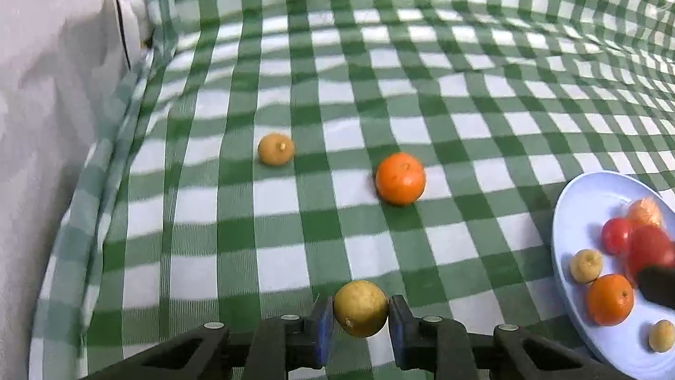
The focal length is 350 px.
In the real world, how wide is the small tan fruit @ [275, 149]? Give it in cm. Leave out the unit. 2.9
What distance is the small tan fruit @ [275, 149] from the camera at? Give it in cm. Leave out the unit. 25.4
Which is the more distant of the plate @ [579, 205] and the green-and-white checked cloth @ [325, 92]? green-and-white checked cloth
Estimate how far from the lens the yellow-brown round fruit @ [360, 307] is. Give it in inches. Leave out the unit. 5.6
